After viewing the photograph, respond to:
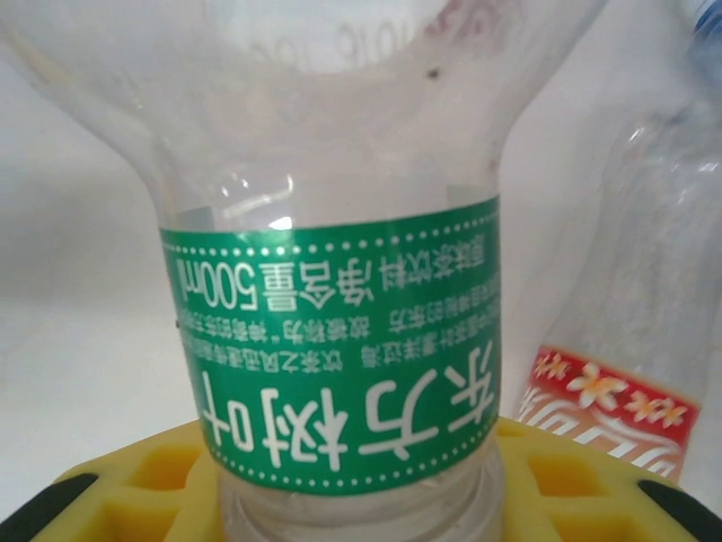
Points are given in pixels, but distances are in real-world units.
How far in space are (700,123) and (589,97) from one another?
5.6 cm

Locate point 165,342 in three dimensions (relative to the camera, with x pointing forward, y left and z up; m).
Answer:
(0.269, 0.118, -0.044)

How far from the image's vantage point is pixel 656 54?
0.808ft

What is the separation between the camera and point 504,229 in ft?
0.787

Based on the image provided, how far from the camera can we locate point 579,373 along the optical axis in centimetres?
16.5

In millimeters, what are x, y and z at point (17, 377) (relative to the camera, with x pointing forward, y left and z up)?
(286, 222, -69)

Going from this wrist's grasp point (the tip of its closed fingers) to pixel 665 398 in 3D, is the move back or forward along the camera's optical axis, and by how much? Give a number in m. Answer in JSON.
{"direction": "forward", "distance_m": 0.057}

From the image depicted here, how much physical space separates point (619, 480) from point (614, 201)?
204mm

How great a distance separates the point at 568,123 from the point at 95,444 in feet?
1.087

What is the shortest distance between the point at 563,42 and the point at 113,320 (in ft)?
1.057

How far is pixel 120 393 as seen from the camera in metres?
0.266

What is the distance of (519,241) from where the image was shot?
23.6cm

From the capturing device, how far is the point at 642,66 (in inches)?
9.70

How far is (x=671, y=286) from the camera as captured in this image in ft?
0.702

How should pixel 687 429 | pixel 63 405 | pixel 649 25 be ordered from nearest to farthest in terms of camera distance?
pixel 687 429, pixel 649 25, pixel 63 405

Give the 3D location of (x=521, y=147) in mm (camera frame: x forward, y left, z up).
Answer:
(250, -92, 70)

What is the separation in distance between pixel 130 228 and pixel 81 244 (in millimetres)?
39

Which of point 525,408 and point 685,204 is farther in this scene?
point 685,204

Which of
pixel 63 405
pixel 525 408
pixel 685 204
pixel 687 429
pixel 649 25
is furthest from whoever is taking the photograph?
pixel 63 405

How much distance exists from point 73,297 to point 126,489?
28.1 centimetres

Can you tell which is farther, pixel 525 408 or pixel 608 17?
pixel 608 17

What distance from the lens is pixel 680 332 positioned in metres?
0.208

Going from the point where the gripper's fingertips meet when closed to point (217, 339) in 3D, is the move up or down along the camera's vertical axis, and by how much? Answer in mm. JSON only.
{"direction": "up", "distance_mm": 25}

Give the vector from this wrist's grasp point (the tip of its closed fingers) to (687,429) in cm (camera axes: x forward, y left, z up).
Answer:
(5.9, -11.4, -2.2)

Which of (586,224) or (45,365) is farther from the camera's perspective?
(45,365)

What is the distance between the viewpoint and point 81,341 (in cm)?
28.2

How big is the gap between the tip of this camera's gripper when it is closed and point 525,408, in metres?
0.116
